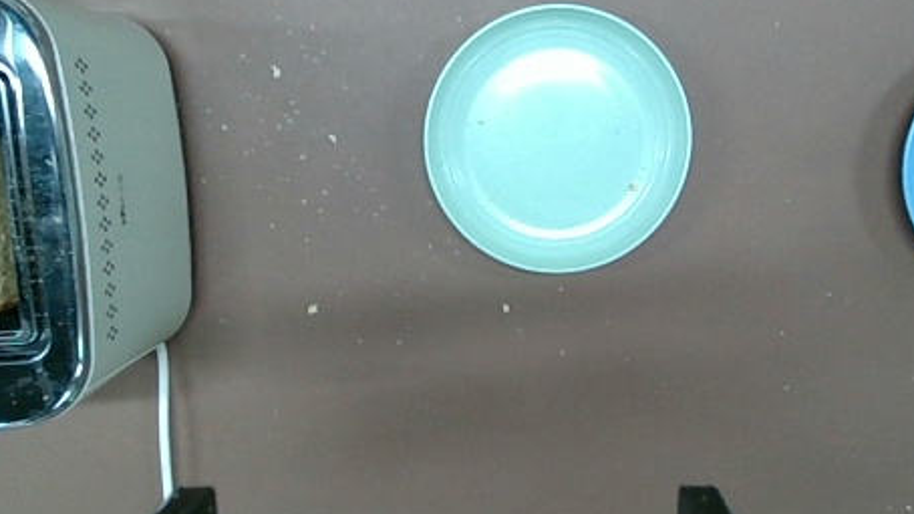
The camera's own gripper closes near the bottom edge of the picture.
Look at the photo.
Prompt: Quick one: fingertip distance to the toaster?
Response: About 39.3 centimeters.

